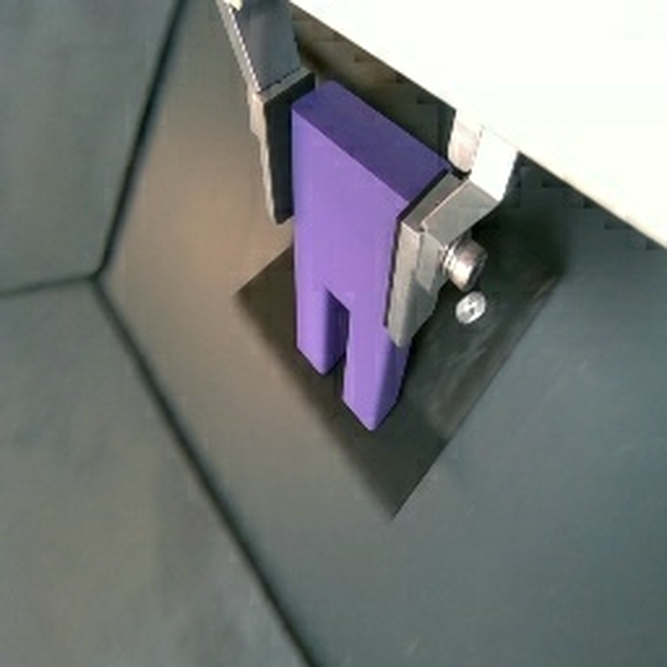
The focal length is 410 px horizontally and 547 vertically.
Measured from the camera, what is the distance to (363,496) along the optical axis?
23.3cm

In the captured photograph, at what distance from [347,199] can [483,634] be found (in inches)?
6.91

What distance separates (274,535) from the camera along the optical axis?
271mm

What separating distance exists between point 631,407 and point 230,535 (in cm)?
24.0

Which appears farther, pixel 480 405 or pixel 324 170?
pixel 480 405

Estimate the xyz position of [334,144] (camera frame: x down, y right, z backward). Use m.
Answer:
(-0.048, 0.003, -0.137)

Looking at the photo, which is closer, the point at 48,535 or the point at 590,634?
the point at 590,634

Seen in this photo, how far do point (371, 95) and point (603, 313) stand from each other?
0.135 meters

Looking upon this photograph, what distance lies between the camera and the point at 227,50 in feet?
0.852

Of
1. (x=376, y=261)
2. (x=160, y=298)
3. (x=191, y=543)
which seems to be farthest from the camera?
(x=160, y=298)

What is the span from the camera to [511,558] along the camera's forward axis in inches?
7.57

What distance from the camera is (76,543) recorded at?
0.279 m

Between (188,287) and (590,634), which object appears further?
(188,287)

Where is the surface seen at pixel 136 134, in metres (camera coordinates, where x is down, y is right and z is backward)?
(-0.114, -0.144, -0.307)

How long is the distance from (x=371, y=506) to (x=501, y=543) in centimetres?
6.9

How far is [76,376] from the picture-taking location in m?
0.325

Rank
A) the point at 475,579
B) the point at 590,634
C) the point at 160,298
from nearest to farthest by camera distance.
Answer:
the point at 590,634 < the point at 475,579 < the point at 160,298

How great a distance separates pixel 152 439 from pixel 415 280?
25.4 cm

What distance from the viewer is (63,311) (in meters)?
0.347

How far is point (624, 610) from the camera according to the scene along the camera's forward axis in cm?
17.0

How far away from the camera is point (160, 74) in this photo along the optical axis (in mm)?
295

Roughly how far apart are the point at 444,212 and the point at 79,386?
317 millimetres

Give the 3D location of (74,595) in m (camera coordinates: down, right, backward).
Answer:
(0.131, -0.168, -0.268)
